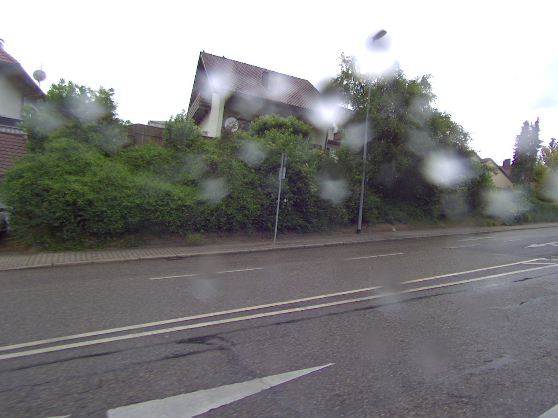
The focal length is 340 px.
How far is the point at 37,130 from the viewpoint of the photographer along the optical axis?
43.2 feet

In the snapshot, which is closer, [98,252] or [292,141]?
[98,252]

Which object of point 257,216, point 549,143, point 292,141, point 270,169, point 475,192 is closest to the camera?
point 257,216

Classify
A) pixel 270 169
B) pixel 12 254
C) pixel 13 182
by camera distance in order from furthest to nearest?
pixel 270 169 → pixel 13 182 → pixel 12 254

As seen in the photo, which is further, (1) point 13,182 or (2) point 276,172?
(2) point 276,172

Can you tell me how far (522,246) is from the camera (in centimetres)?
1452

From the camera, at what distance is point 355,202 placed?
60.9 feet

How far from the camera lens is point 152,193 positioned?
12.3m

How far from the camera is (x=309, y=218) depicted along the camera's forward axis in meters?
16.6

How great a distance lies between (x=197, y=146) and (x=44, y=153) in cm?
573

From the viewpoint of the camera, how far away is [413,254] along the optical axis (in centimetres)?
1148

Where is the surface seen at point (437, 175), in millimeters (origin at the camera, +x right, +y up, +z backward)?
(10638, 2146, -23013)

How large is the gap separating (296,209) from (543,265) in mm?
9454

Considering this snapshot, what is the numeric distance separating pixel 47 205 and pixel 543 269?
14491mm

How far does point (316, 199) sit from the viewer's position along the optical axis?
16650 millimetres

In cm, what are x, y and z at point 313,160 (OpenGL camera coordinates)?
(159, 220, -1603)

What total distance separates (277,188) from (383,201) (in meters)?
10.4

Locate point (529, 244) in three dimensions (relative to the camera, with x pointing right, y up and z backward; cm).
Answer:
(1130, -152, -1551)

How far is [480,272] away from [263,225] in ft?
29.2

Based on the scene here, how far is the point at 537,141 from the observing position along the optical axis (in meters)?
54.4

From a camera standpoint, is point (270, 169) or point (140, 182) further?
point (270, 169)

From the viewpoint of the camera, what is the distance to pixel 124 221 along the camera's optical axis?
11885 millimetres

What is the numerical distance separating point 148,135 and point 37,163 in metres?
5.72
